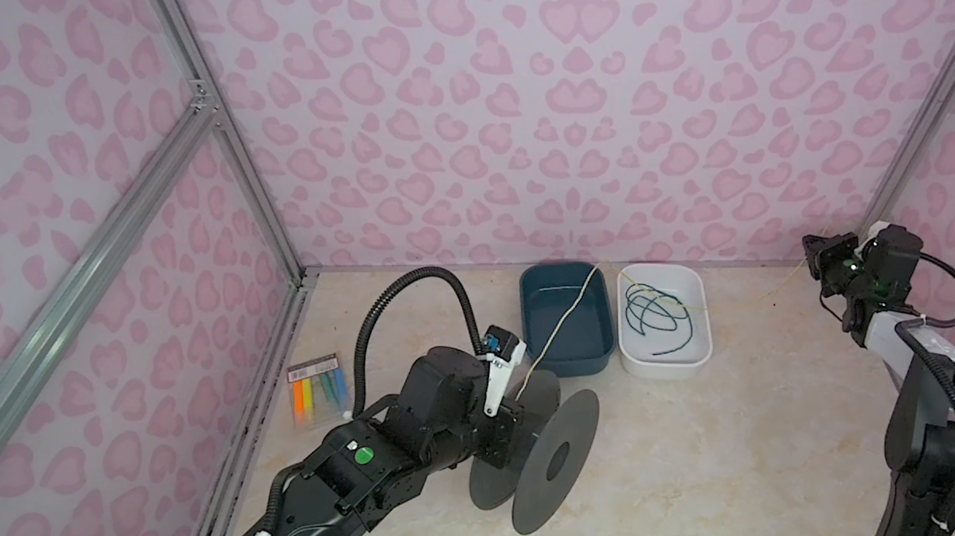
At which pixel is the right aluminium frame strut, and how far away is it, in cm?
(897, 181), 107.8 cm
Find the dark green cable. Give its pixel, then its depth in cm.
(687, 311), 115.0 cm
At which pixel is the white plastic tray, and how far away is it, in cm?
(664, 325), 112.0 cm
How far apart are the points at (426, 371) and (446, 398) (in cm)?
3.2
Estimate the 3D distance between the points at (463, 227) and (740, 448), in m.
0.67
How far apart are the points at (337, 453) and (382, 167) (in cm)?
71.6
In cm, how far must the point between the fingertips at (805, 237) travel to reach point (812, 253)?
10.0
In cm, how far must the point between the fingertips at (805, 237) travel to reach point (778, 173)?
16.7
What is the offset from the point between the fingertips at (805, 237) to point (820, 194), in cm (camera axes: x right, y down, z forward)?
8.8, -10.2, 13.2
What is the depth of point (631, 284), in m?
1.16
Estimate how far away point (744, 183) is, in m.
1.12
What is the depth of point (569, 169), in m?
1.09
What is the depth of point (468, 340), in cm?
60.8
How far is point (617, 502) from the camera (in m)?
0.91
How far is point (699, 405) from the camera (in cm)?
101.9
